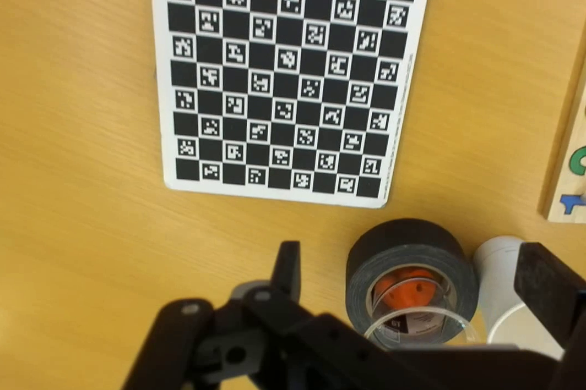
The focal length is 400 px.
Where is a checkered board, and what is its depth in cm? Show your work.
Location: (286, 70)
Edge pixels: (159, 103), (405, 103)
Size in the image = 405 - 159 = 246 px
Real size: about 20.0 cm
Distance from the camera = focal length * real size / size in the image = 400 * 20.0 / 246 = 32.5 cm
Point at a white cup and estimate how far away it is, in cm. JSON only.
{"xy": [514, 326], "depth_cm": 32.9}
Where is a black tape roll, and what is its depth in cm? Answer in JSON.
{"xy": [406, 242], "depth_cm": 34.4}
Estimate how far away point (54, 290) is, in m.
0.44
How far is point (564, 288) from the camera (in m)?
0.13
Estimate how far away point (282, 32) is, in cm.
30.6
